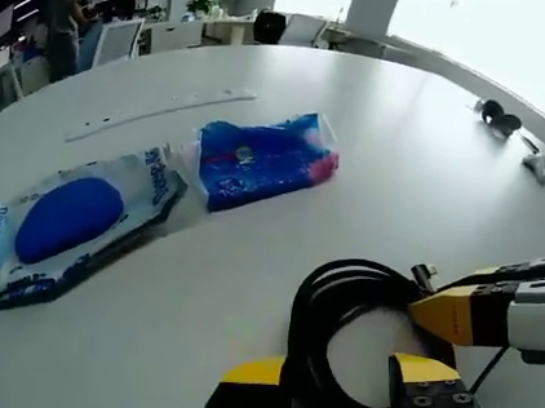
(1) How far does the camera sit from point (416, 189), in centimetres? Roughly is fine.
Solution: 27 centimetres
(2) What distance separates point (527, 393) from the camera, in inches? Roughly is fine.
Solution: 4 inches
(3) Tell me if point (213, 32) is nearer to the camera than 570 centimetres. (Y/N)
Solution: Y
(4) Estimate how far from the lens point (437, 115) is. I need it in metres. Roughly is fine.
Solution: 0.54 metres
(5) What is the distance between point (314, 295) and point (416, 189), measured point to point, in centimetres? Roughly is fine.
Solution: 19 centimetres
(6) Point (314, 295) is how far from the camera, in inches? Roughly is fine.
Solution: 6 inches
